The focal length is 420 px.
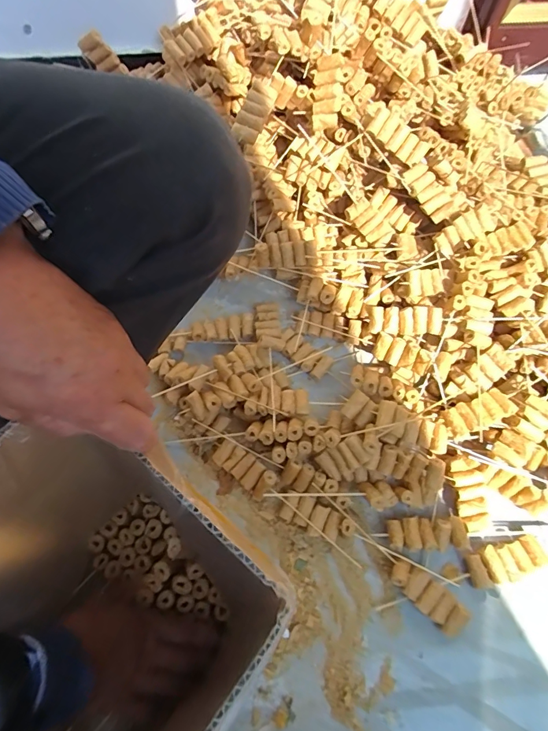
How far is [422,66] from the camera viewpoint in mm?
658

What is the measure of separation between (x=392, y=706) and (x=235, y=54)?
929 mm

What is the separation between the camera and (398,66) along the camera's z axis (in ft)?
1.96

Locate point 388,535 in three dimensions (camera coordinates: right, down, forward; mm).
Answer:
(140, 208, 535)

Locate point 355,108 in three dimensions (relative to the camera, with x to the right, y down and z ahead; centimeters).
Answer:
(12.1, -38.6, 61.0)

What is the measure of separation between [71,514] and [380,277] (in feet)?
1.64

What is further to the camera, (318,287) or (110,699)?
(318,287)

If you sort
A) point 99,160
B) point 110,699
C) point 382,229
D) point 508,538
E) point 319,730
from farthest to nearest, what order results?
point 382,229 → point 508,538 → point 319,730 → point 110,699 → point 99,160

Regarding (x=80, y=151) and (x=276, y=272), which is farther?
(x=276, y=272)

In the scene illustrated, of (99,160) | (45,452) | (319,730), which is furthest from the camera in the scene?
(319,730)

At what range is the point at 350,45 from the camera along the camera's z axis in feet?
2.04

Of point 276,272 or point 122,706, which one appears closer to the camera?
point 122,706

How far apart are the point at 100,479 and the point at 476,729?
476 mm

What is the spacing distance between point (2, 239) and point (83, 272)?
0.158ft

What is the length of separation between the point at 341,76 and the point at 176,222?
1.669 ft

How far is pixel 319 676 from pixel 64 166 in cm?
55.5

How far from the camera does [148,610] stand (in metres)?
0.43

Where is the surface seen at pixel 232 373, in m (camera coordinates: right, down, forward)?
(-0.059, 0.010, 0.579)

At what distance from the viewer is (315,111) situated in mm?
589

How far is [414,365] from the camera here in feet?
1.92

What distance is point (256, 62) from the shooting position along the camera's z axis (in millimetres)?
676

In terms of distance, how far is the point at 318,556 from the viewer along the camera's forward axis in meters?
0.54

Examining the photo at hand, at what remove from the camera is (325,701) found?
1.588 feet
